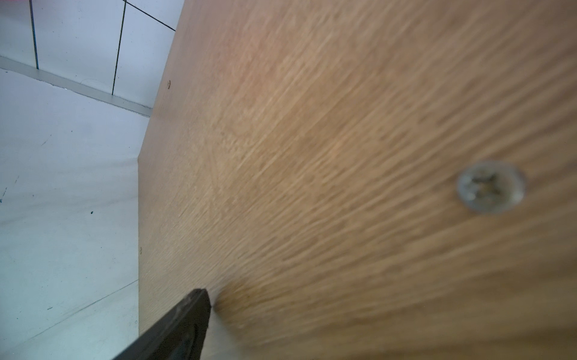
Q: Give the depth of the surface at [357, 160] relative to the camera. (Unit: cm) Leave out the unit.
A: 5.3
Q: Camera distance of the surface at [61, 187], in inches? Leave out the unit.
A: 8.5
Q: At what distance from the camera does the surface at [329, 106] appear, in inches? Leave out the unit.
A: 2.3
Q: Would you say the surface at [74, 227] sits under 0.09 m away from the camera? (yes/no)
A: No.
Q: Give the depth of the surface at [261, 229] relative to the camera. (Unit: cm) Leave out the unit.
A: 8.0
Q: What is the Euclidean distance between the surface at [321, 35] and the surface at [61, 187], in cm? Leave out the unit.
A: 30.6
